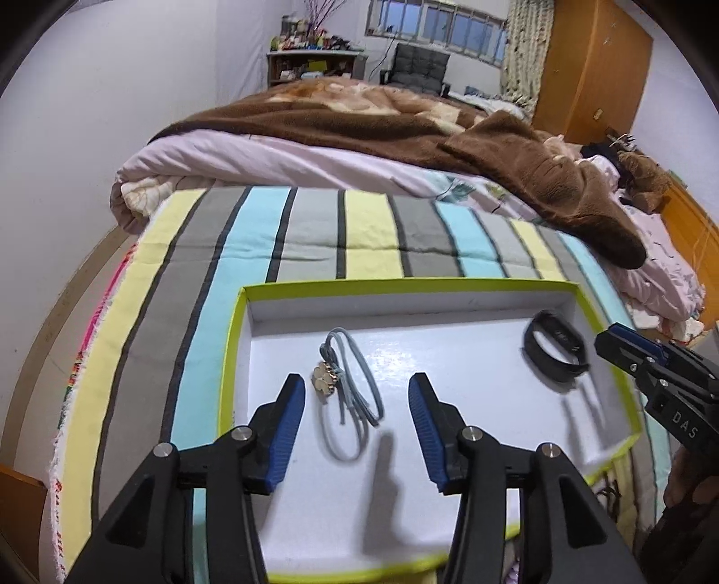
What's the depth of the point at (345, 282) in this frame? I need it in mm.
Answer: Roughly 160 millimetres from the viewpoint.
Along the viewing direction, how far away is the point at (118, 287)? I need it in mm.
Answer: That's 170 millimetres.
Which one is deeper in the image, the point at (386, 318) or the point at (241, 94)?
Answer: That's the point at (241, 94).
